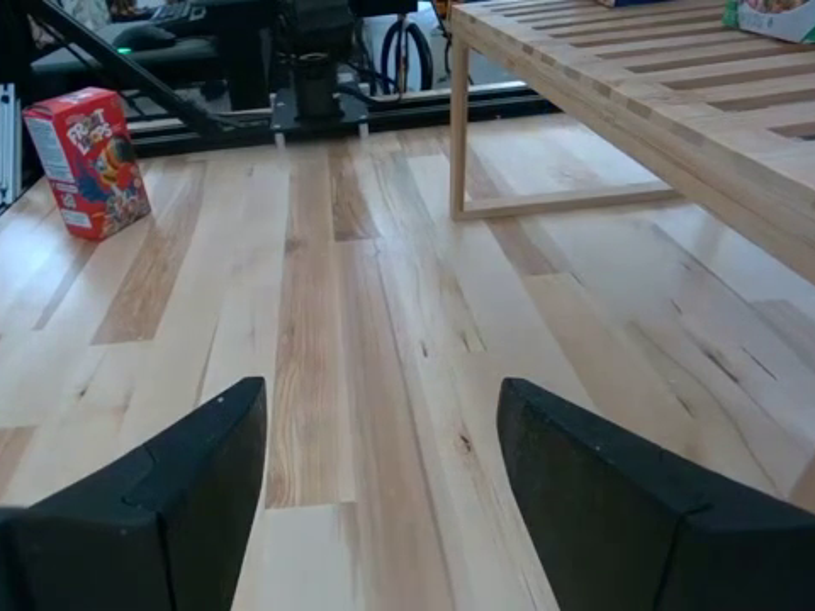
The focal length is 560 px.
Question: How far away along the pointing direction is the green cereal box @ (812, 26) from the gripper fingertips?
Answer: ~14.0 centimetres

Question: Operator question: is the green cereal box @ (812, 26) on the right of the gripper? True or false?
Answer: true

